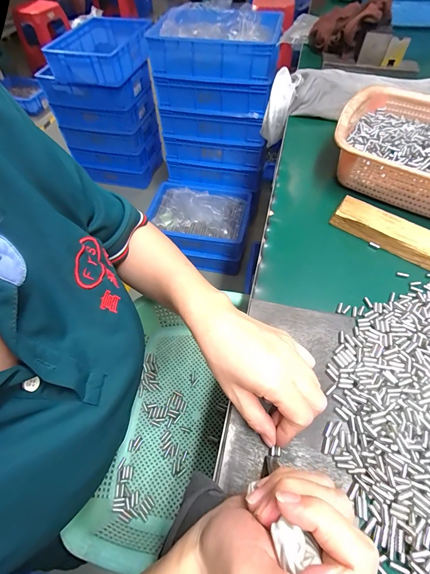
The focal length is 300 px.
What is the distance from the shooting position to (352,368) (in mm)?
281

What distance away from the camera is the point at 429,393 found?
25.7 centimetres

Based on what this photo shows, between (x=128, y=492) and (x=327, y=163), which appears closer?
(x=128, y=492)

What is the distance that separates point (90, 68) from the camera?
3.408 ft

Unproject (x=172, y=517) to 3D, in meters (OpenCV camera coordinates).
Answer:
(-0.047, 0.258, 0.332)

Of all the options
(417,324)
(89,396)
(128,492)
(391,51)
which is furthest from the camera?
(391,51)

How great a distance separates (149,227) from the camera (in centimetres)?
35.7

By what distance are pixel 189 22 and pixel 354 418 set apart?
3.880 feet

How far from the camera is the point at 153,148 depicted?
143.3 cm

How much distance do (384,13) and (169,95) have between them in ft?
2.025

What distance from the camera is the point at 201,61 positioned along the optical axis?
2.853 ft

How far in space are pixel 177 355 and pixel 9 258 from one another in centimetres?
30.7

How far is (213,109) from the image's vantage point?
98.9 centimetres

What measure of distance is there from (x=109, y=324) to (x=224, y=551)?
0.174 meters

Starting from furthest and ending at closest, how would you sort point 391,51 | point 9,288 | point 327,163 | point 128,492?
point 391,51 > point 327,163 > point 128,492 > point 9,288

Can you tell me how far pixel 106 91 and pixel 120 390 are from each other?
1.282m

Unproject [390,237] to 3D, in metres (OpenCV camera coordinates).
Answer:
(0.213, -0.060, 0.359)

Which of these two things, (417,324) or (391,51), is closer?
(417,324)

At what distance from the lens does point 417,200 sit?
15.09 inches

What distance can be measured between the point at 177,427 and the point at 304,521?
0.283m

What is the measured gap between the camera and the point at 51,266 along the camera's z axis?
216 mm

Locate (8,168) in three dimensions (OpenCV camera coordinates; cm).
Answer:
(-13.6, -7.8, 19.5)

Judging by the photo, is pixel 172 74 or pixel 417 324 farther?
pixel 172 74
